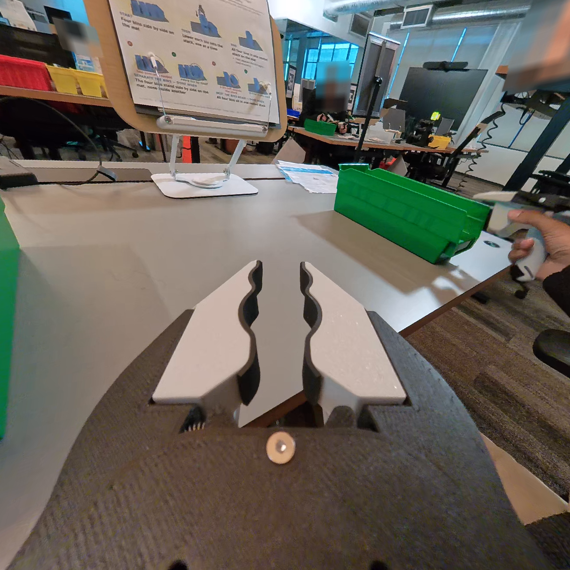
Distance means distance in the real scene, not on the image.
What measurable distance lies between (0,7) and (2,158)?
4.15 m

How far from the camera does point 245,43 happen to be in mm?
462

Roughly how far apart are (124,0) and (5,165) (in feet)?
1.18

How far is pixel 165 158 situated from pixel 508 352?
3.85m

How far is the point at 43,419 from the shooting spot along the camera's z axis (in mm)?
165

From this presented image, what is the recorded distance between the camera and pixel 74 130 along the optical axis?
5.671 feet

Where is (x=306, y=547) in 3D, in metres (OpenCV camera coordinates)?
(0.003, 0.042, 0.038)

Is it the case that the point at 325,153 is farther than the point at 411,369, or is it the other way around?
the point at 325,153

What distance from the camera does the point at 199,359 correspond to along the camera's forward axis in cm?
7.4

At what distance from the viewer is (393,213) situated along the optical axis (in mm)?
472

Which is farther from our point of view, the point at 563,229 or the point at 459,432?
the point at 563,229

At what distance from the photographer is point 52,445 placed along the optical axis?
0.15 metres

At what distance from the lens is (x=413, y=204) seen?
43.5cm

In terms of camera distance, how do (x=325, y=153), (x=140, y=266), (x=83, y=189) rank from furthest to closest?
(x=325, y=153)
(x=83, y=189)
(x=140, y=266)

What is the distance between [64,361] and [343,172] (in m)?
0.56

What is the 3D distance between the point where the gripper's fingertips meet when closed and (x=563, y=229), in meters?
0.43

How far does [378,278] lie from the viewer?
14.73 inches

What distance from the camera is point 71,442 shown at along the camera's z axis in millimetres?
158

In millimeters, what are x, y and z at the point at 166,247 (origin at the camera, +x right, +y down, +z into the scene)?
(-176, -55, 354)

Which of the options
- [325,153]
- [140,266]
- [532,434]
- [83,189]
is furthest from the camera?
[325,153]

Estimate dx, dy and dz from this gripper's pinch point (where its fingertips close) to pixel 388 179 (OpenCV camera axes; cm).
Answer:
(23.7, -22.9, 39.7)

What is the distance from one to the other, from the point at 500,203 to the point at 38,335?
622 millimetres

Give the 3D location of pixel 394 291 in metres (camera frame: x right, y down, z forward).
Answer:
(0.163, 0.009, 0.354)

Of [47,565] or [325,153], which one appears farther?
[325,153]

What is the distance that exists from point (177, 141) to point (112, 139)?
11.932 feet

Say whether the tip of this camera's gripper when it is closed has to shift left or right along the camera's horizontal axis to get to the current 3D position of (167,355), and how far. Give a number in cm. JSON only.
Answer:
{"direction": "left", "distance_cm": 3.7}

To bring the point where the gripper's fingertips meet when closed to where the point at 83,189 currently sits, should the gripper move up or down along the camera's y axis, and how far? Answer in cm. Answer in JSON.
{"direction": "up", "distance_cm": 17.2}
